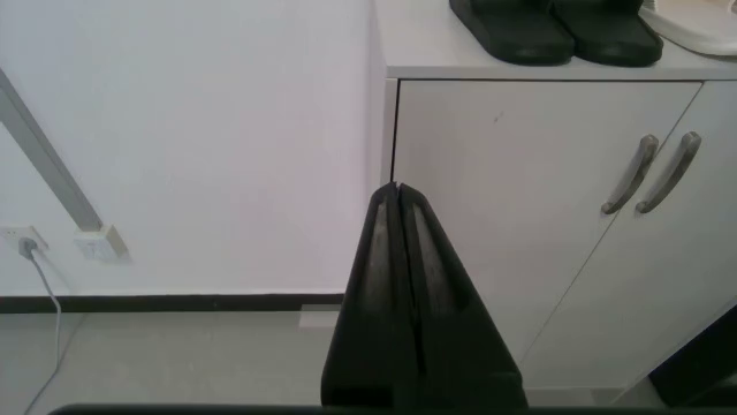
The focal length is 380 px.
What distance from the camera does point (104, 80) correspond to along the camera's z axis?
1.657ft

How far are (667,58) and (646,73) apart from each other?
0.03 meters

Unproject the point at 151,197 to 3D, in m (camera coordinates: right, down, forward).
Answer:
(-0.366, -0.024, 0.637)

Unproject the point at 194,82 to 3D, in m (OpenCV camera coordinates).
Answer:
(-0.235, -0.178, 0.512)

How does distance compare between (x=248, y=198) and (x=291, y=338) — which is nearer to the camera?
(x=248, y=198)

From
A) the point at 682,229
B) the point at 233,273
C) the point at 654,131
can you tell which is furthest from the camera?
the point at 233,273

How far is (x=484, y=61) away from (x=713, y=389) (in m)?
0.80

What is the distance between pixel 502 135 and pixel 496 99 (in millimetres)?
32

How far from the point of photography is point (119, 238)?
0.69m

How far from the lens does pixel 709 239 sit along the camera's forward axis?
0.40 metres

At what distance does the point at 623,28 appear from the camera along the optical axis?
27.3 centimetres

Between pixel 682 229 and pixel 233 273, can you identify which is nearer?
pixel 682 229

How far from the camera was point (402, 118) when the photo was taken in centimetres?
26.9

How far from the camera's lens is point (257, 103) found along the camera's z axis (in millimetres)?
534

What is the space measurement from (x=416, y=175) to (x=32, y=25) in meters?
0.52

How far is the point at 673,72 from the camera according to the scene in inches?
10.31

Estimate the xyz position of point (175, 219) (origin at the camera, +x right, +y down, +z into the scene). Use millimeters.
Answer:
(-342, 14, 672)

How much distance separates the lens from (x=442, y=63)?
9.72 inches

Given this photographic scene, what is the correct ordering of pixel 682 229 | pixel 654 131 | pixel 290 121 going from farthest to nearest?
pixel 290 121
pixel 682 229
pixel 654 131

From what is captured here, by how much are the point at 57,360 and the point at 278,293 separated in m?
0.48

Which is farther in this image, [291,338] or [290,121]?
[291,338]

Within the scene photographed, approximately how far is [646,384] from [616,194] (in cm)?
70.0

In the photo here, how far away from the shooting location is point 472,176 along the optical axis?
31.3 cm
